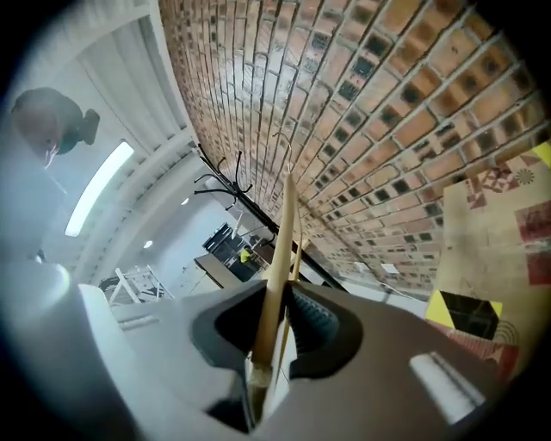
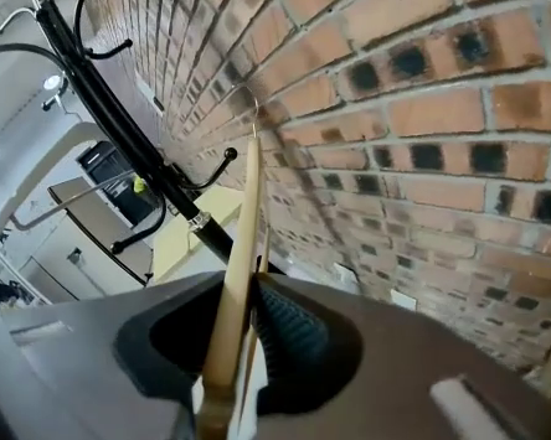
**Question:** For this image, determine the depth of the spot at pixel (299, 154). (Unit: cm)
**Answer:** 40.1

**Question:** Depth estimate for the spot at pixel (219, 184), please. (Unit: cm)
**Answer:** 131.0

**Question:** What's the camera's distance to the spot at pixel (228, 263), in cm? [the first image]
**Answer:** 562.3

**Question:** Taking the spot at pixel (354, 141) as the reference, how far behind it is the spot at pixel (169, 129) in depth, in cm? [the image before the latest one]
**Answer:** 95.5

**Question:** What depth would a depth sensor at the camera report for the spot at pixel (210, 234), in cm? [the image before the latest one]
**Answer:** 519.5

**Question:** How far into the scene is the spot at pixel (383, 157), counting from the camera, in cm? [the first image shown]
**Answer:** 29.9

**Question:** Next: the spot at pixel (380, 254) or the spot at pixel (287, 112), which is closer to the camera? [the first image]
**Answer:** spot at pixel (287, 112)

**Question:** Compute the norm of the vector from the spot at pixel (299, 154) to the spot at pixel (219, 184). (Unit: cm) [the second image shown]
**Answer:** 102.9

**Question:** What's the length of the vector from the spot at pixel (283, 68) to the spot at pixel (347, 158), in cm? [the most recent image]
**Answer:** 18.6

